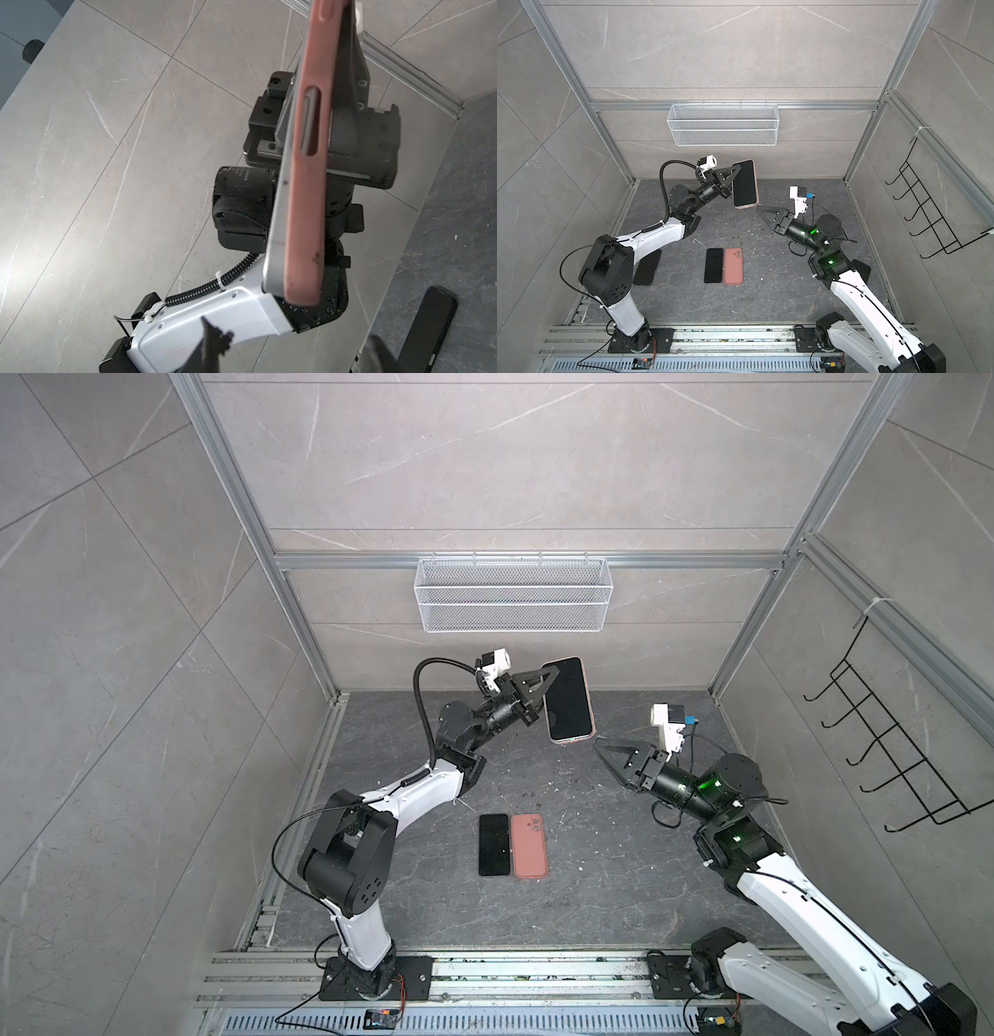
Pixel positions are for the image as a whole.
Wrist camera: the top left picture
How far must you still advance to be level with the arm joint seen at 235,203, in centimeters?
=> Approx. 16.5 centimeters.
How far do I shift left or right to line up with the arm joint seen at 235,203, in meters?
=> Left 0.043 meters.
